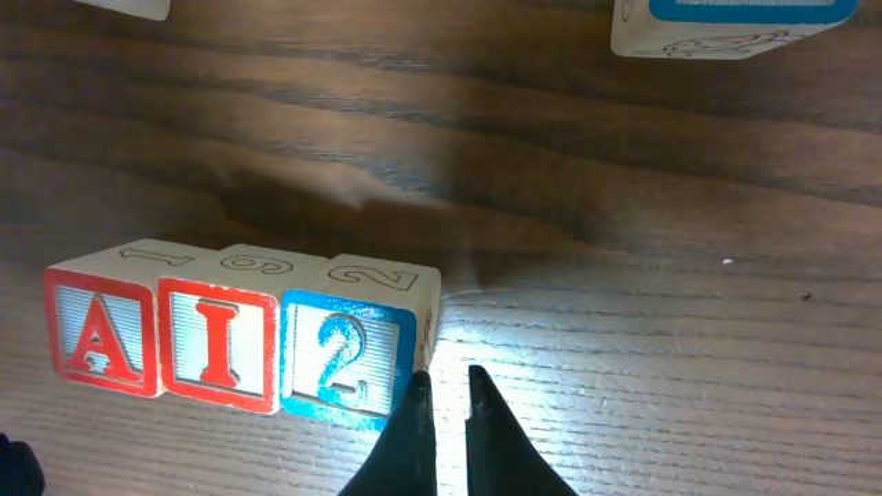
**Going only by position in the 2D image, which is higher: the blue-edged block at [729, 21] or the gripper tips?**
the blue-edged block at [729, 21]

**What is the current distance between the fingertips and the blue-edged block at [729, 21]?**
8.8 cm

